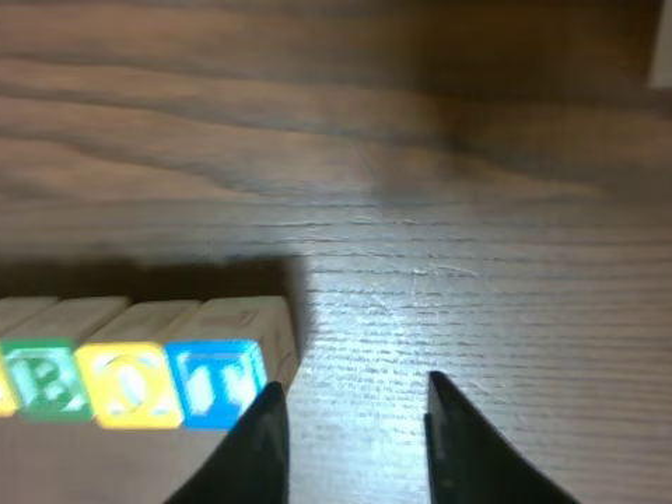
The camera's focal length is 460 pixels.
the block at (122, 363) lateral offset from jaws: Left: 6.7 cm.
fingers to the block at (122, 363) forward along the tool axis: 3.8 cm.
